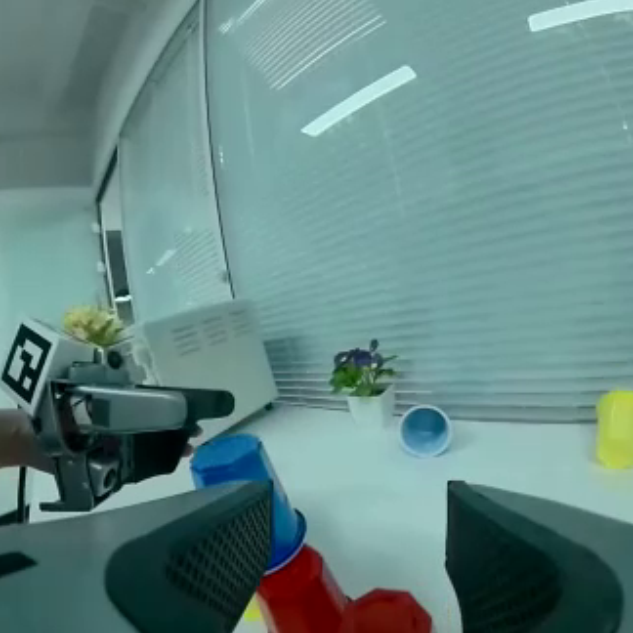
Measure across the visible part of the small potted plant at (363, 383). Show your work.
Physical span ≈ 13.1 cm
Edge pixels: (363, 350), (363, 424)
Span in the image = 424 − 350 = 74 px
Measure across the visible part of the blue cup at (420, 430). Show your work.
Physical span ≈ 7.1 cm
Edge pixels: (399, 430), (450, 430)
Span in the image = 450 − 399 = 51 px
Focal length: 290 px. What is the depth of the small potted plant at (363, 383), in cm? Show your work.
Distance = focal length × physical span / span in the image = 290 × 13.1 / 74 = 51.3 cm
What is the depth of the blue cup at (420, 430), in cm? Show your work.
Distance = focal length × physical span / span in the image = 290 × 7.1 / 51 = 40.4 cm
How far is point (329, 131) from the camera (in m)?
0.532
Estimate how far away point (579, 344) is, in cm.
36.7
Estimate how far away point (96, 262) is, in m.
1.931
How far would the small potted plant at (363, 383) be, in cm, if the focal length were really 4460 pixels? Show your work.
Distance = focal length × physical span / span in the image = 4460 × 13.1 / 74 = 789.5 cm
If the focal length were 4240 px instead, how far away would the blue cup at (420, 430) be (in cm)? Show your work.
Distance = focal length × physical span / span in the image = 4240 × 7.1 / 51 = 590.3 cm
